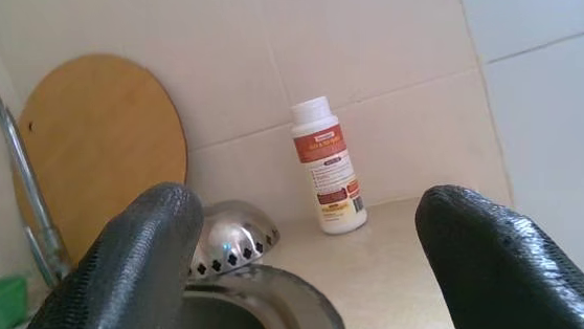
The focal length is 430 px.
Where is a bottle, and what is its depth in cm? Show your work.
Pixel: (326, 165)
Edges: (306, 100), (348, 231)
Size in the image = sqrt((348 - 306)^2 + (231 - 100)^2) = 138 px
True size: about 13.5 cm
Depth = focal length * true size / size in the image = 430 * 13.5 / 138 = 42.1 cm
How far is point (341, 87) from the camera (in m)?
0.470
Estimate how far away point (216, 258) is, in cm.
43.1
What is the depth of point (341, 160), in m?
0.418
